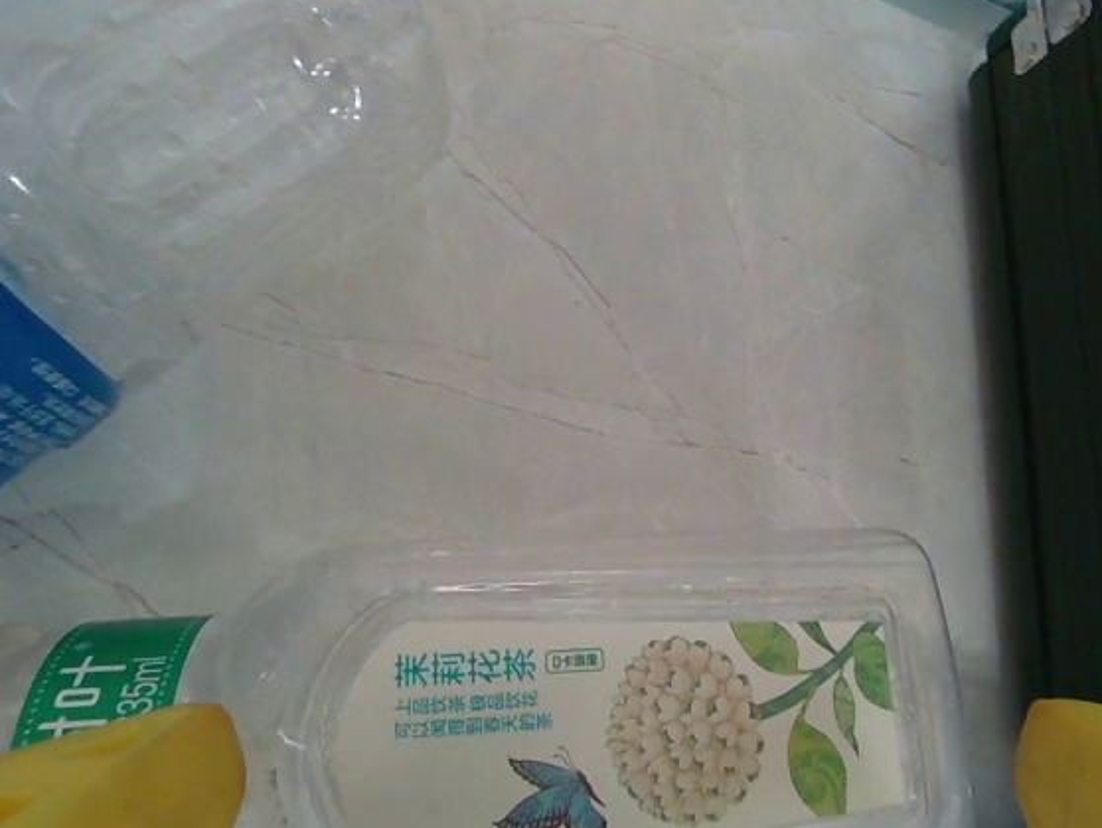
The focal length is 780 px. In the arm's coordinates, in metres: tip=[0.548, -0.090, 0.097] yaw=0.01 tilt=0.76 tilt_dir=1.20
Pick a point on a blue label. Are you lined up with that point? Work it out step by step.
Blue label: pixel (40, 388)
Going straight down, the gripper lands at: (604, 738)
Gap right in the picture ≈ -0.076 m
Gap up in the picture ≈ 0.047 m
Picture right, in the arm's axes = (cos(yaw), sin(yaw)) = (cos(0.01), sin(0.01)) = (1.000, 0.010)
Picture up, in the arm's axes = (-sin(yaw), cos(yaw)) = (-0.010, 1.000)
Move = gap right · picture right + gap up · picture up = -0.076 · (1.000, 0.010) + 0.047 · (-0.010, 1.000) = (-0.076, 0.046) m
New position = tip + move = (0.548, -0.090) + (-0.076, 0.046) = (0.472, -0.044) m
Length of the move = √((-0.076)² + 0.046²) = 0.089 m
Lined up (within 0.02 m)? 0.089 ≥ 0.02, so no
